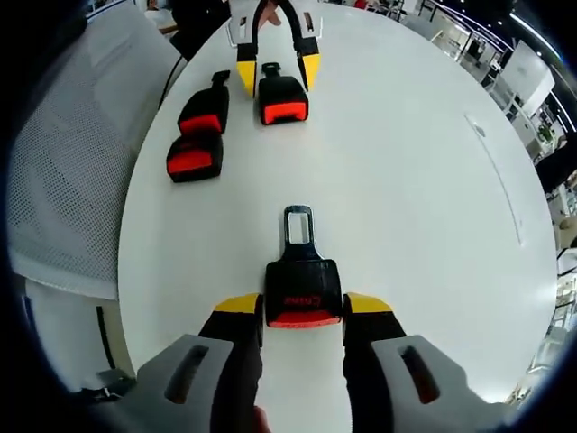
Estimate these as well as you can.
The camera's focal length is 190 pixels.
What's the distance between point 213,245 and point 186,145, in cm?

The distance is about 9.1 cm.

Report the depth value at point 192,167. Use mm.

Approximately 143 mm.

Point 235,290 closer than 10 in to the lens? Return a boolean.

true

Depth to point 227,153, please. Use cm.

Its depth is about 17.2 cm.

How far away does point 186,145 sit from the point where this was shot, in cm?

Point 186,145 sits about 13.9 cm away.

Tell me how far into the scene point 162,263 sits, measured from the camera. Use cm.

I'd say 13.0 cm.

